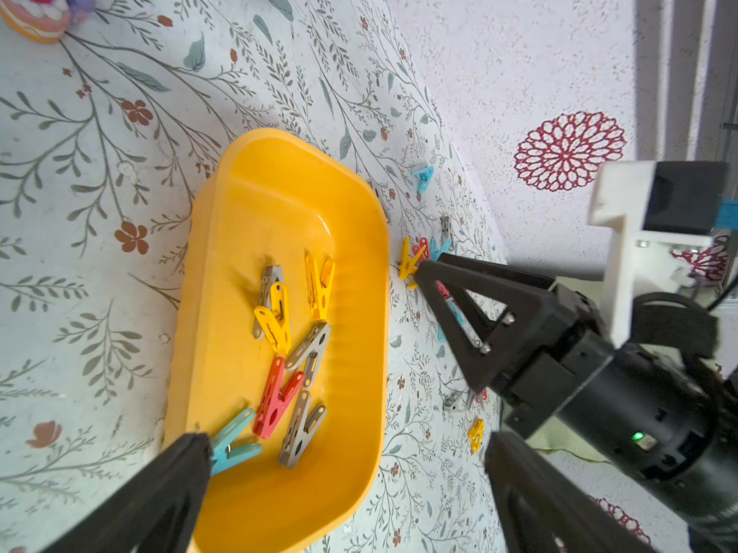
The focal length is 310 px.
I wonder if the spot at pixel <610, 202> is further away from the camera than the spot at pixel <648, 65>. (Y/N) -> N.
What is the distance between the camera and the spot at pixel <414, 62> (cm)? -> 50.3 cm.
need distance the spot at pixel <648, 65> to the spot at pixel <414, 62>
(in cm) -> 33.3 cm.
How far does the camera sit from the spot at pixel <97, 225> (cm)? -> 17.2 cm.
What distance is the spot at pixel <692, 238> from the camera at (cm)? -> 14.5 cm.
What's the distance to the spot at pixel <382, 527> from the camera position (cm)? -> 36.0 cm.
